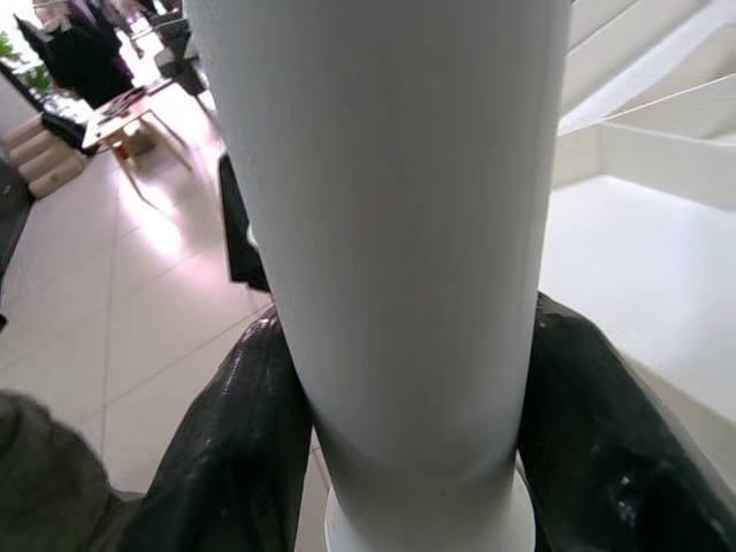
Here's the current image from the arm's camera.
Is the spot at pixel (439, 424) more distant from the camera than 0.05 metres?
Yes

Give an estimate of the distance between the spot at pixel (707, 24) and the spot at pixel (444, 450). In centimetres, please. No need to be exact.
42 centimetres

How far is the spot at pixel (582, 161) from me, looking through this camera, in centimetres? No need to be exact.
27 centimetres

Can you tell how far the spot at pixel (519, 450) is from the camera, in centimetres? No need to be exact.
7 centimetres

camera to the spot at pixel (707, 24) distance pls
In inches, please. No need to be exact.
13 inches

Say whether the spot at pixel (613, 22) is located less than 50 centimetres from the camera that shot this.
Yes

